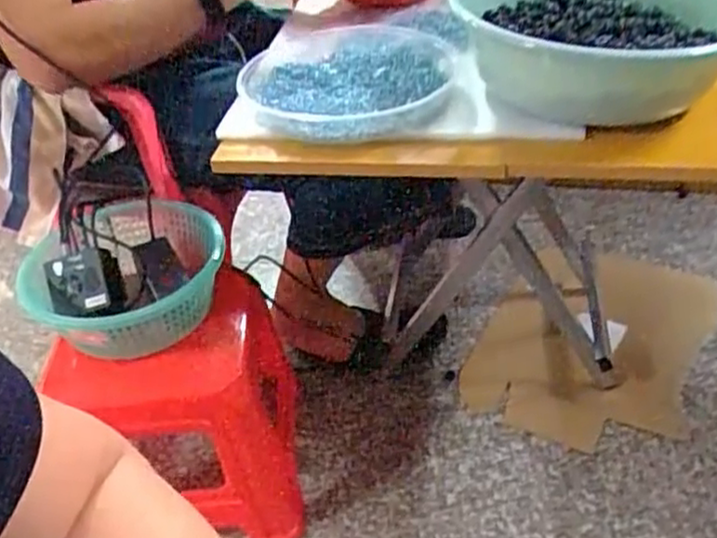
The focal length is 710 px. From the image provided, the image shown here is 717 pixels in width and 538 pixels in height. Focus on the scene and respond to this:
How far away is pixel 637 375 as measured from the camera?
3.725ft

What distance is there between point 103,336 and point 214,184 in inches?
13.55

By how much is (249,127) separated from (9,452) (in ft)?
1.90

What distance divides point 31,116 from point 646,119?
742 millimetres

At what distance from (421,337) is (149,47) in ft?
1.99

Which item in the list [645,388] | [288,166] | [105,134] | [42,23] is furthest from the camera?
[645,388]

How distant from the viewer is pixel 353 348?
3.932 feet

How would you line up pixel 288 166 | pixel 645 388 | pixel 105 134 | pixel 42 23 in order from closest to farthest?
pixel 288 166, pixel 42 23, pixel 105 134, pixel 645 388

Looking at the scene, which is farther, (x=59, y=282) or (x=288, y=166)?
(x=59, y=282)

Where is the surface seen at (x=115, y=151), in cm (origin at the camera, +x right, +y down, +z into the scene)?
(-34.1, -16.5, 99.4)

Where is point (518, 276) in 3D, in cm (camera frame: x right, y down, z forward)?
(30.1, 1.5, 134.7)

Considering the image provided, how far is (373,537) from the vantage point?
937 mm

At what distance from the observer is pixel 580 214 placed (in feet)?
4.88

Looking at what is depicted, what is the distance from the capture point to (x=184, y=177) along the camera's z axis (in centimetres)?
106.2

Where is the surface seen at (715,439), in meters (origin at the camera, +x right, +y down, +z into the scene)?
(0.511, 0.244, 1.029)

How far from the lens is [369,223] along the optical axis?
1.01 m

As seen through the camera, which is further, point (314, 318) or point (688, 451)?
point (314, 318)

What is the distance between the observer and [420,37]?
900 mm

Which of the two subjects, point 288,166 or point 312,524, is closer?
point 288,166

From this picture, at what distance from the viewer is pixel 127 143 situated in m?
0.98

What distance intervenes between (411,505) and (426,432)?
0.14 meters

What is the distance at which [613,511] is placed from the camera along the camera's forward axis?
947 millimetres

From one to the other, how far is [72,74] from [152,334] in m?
0.35
